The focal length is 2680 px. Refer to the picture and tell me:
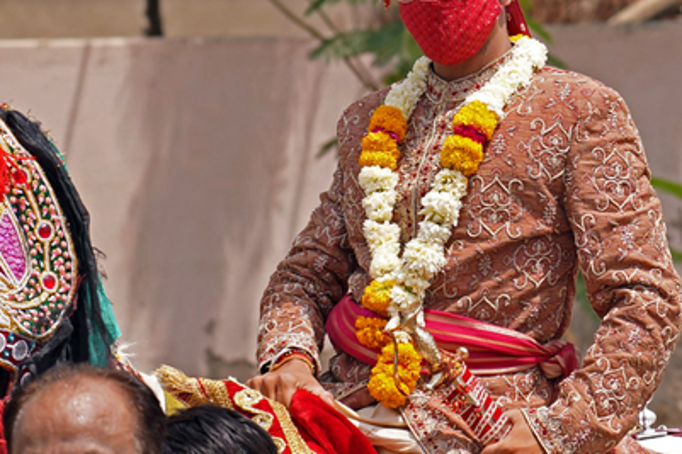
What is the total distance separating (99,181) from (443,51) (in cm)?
745

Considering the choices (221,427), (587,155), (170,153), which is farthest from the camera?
(170,153)

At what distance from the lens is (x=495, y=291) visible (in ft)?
19.1

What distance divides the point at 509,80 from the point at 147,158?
743 cm

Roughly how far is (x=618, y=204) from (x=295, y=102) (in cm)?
776

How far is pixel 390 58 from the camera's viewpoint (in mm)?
11125

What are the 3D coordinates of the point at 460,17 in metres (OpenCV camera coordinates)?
(0.26, -0.46, 5.83)

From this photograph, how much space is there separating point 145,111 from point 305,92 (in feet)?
2.61

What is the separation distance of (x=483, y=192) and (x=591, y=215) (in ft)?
1.03

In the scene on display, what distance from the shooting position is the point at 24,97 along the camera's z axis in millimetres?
13110

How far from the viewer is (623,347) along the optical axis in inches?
216

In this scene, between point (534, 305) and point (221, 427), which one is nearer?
point (221, 427)

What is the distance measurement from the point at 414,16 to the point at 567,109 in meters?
0.39

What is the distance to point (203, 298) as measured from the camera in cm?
1341

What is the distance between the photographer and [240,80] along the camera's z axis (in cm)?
1333

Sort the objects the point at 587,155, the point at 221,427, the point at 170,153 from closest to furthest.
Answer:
the point at 221,427, the point at 587,155, the point at 170,153

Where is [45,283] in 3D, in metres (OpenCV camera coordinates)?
(-0.57, 0.11, 5.21)

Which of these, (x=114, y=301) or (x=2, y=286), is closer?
(x=2, y=286)

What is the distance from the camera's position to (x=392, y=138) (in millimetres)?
6193

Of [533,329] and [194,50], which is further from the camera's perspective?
[194,50]

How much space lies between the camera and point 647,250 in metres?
5.60

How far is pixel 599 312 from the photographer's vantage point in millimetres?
5801

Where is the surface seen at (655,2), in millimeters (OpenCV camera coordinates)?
(1756, -1253, 14934)
